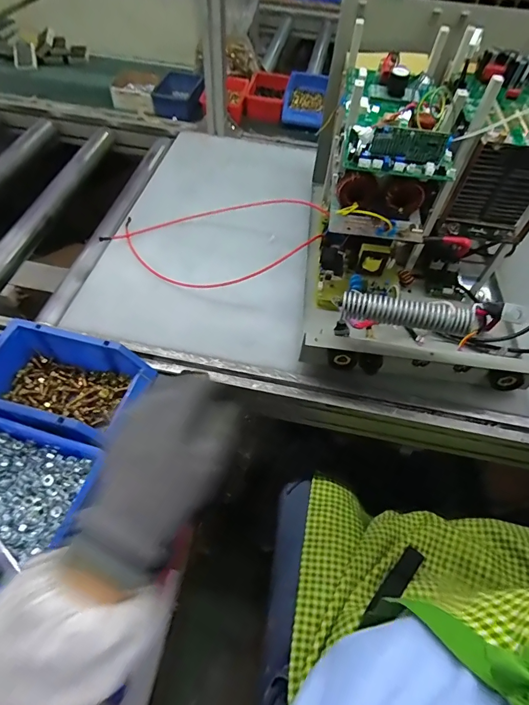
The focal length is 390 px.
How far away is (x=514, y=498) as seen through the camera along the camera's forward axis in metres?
0.942

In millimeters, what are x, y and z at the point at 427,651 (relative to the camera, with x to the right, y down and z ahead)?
(93, 170, 220)

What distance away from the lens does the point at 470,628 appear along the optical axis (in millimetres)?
234

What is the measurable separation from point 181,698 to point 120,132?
1.315m

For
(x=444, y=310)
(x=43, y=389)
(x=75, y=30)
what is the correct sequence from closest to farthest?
1. (x=444, y=310)
2. (x=43, y=389)
3. (x=75, y=30)

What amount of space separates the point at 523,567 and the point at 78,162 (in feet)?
3.528

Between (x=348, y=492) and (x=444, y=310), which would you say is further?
(x=348, y=492)

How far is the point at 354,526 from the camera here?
1.898 feet

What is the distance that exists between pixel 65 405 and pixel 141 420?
0.908 ft

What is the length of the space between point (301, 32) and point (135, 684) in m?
1.924

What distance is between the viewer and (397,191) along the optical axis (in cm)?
48.6

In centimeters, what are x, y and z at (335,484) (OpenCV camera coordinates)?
(11.6, 21.6, 62.9)

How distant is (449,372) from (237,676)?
0.896m

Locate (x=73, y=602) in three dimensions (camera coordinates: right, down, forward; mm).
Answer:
(-104, 136, 209)

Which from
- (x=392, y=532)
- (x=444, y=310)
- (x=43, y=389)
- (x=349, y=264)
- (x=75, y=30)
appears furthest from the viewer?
(x=75, y=30)

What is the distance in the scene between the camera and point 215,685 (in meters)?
0.894

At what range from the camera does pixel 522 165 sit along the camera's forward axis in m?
0.487

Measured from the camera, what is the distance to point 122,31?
1.138 meters

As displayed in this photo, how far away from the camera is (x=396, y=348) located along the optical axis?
479mm

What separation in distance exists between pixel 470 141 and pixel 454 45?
225 millimetres

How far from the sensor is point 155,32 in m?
1.154

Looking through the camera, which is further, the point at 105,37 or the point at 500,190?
the point at 105,37

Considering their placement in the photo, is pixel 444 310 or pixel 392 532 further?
pixel 392 532
